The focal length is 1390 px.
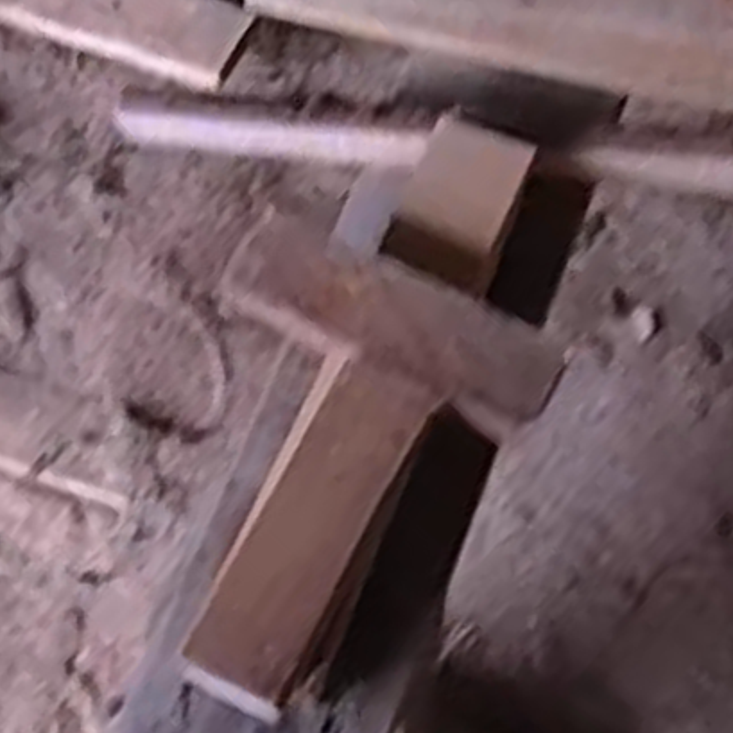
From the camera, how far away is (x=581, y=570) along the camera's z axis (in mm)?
1331

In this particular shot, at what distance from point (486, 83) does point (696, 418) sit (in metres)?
0.734

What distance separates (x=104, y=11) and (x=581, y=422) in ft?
2.185

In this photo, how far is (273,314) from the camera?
1.889ft

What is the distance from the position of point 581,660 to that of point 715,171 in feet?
2.491

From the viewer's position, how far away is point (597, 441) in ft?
4.432

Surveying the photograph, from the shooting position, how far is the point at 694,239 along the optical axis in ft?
4.751

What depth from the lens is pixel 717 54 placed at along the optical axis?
667 mm

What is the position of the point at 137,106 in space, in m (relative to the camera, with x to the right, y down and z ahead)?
(-0.110, -0.125, 0.661)

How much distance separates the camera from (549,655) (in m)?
1.306

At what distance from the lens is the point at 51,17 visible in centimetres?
151.1

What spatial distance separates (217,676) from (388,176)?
25.9 cm

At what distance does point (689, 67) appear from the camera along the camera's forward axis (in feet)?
2.199

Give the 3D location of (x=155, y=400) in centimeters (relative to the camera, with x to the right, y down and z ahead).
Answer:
(-21.4, 3.4, 139.6)

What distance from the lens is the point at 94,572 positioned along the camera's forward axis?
1.340 m

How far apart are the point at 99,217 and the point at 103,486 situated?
31.2cm

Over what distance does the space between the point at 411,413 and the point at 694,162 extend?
0.639 ft

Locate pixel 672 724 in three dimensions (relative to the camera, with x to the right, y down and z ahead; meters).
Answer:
(0.277, 0.325, 1.274)
